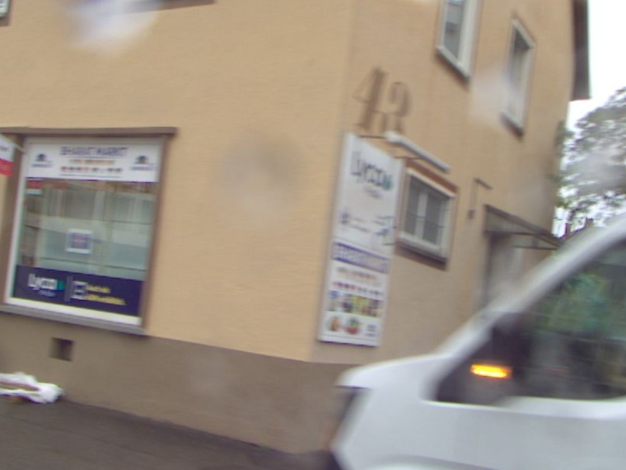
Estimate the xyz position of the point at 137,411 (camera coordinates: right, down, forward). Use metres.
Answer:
(-2.14, 2.05, 9.67)

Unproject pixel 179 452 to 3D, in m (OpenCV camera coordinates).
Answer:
(-1.36, 2.12, 8.06)

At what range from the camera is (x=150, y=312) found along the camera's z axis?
9.73 metres

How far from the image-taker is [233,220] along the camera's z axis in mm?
9360

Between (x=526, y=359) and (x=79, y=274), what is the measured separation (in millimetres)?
8192

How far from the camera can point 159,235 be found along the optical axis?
9834 millimetres

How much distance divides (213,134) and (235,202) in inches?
33.7

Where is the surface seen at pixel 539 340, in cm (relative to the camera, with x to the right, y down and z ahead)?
(97, 44, 351)

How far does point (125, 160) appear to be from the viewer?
10.5 m

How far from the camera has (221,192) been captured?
947 centimetres

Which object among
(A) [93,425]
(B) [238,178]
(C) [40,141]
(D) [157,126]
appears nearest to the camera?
(A) [93,425]

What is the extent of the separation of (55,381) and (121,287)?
1.55m

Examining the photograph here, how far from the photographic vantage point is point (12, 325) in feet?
36.0

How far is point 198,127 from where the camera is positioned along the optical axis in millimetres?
9817

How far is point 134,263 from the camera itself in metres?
10.7

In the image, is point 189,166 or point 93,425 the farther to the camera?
point 189,166

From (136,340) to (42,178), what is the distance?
112 inches

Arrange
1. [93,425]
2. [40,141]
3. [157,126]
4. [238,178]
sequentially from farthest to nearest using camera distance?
[40,141], [157,126], [238,178], [93,425]

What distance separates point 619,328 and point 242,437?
6.22 metres

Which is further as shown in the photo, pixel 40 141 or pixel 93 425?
pixel 40 141

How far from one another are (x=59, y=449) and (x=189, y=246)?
9.73 feet

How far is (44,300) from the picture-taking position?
427 inches

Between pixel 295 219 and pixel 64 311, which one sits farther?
pixel 64 311
